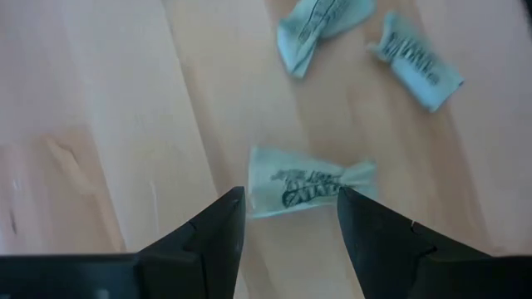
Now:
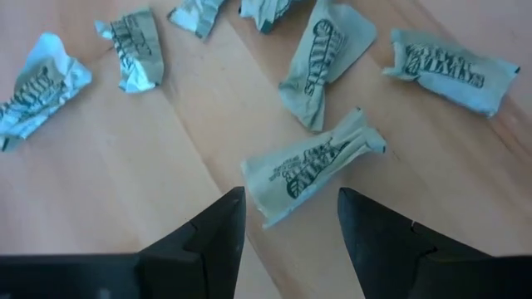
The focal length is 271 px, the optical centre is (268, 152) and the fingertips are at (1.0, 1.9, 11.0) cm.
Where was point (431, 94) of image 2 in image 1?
[396, 79]
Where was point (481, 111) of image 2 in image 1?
[427, 105]
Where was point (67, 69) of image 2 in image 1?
out of view
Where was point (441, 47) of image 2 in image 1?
[417, 43]
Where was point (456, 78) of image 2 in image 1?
[420, 72]
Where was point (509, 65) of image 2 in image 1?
[457, 76]
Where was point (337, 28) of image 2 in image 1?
out of view
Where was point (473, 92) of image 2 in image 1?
[427, 88]
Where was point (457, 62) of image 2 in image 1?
[425, 59]
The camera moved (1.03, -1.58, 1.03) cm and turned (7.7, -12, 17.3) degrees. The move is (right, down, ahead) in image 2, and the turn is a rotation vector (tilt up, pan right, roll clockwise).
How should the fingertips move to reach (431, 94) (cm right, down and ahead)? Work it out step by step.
Same point in image 1: (396, 79)
Lens distortion: small
Without the rotation = (396, 79) rotated by (-7.7, 12, -17.3) degrees = (440, 64)
Shift in y = 64 - 94 = -30 px
Pixels from centre = 64 - 152 = -88 px
Depth = (focal length × move down - pixels from centre × move ahead) / shift = (271 × (-1.58) - (-88) × 1.03) / (-30) = (-428.18 - (-90.64)) / (-30) = -337.54 / (-30) = 11.3 cm
Right of the camera = (x - centre x) × depth / focal length = (431 - 268) × 11.3 / 271 = 6.8 cm
Down from the camera = (y - centre y) × depth / focal length = (94 - 152) × 11.3 / 271 = -2.4 cm
Offset = (right, down, depth) - fingertips = (6.8, -2.4, 11.3) - (1.0, 1.9, 11.0) = (5.8, -4.3, 0.3) cm
Is that point where the fingertips would close? no
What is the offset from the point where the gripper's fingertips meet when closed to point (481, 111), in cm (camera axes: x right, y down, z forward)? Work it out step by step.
Same point in image 1: (427, 105)
Lens distortion: small
Without the rotation = (427, 105) rotated by (-7.7, 12, -17.3) degrees = (488, 77)
Shift in y = 77 - 111 = -34 px
Pixels from centre = 77 - 152 = -75 px
Depth = (focal length × move down - pixels from centre × move ahead) / shift = (271 × (-1.58) - (-75) × 1.03) / (-34) = (-428.18 - (-77.25)) / (-34) = -350.93 / (-34) = 10.3 cm
Right of the camera = (x - centre x) × depth / focal length = (481 - 268) × 10.3 / 271 = 8.1 cm
Down from the camera = (y - centre y) × depth / focal length = (111 - 152) × 10.3 / 271 = -1.6 cm
Offset = (right, down, depth) - fingertips = (8.1, -1.6, 10.3) - (1.0, 1.9, 11.0) = (7.1, -3.5, -0.7) cm
Is that point where the fingertips would close? no
